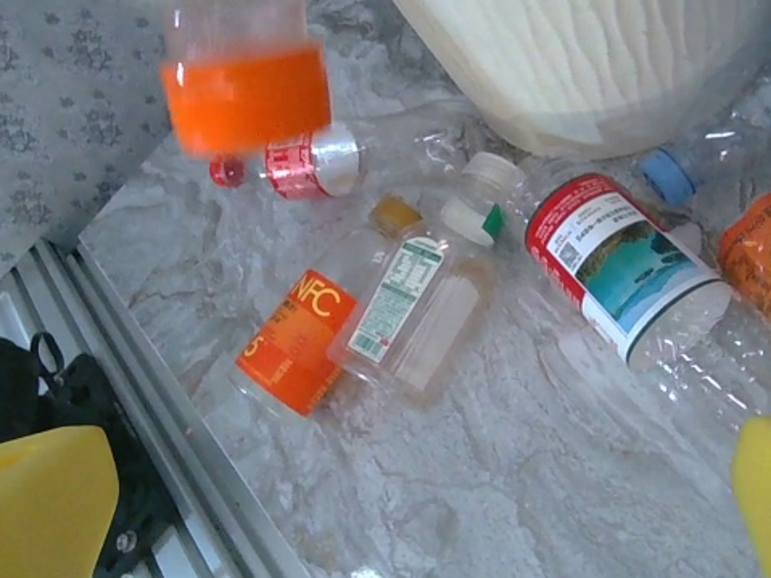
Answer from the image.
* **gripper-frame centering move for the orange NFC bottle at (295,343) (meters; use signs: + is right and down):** -0.074, 0.161
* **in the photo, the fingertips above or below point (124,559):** above
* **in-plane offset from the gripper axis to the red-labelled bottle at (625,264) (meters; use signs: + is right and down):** 0.101, 0.080
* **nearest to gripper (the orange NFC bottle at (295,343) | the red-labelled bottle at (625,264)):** red-labelled bottle
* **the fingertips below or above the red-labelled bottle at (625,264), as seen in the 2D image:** below
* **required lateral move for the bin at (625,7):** right
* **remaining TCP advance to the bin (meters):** 0.241
